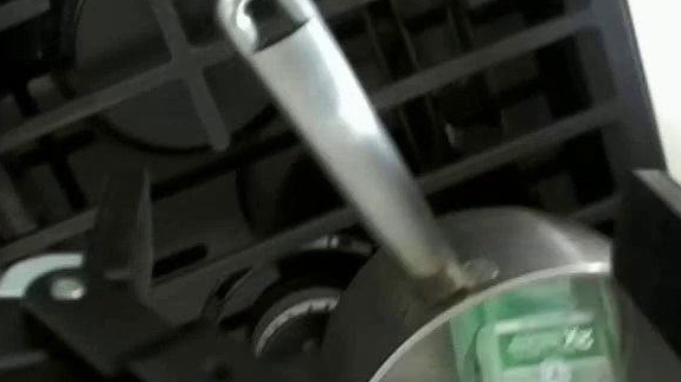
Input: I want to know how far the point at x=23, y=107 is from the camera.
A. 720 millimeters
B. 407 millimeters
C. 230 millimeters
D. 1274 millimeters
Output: B
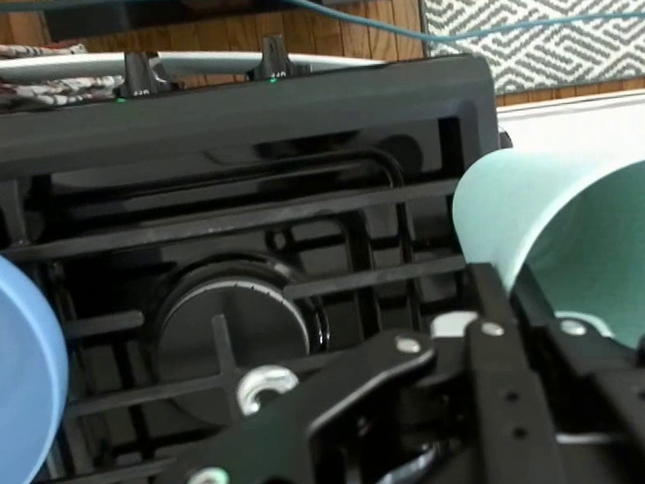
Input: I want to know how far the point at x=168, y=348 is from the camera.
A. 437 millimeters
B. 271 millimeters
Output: A
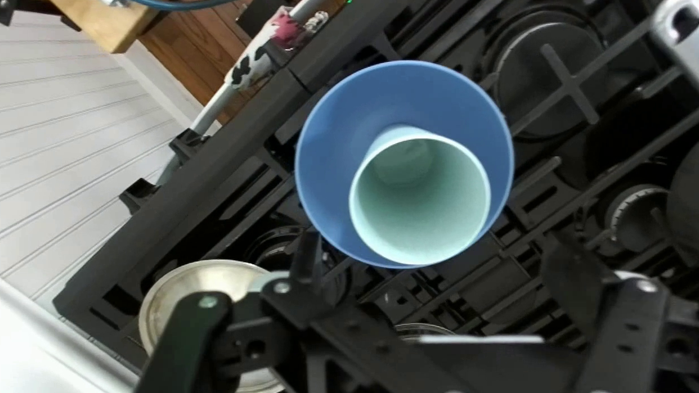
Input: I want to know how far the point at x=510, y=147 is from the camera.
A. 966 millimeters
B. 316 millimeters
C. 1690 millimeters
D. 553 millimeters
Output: B
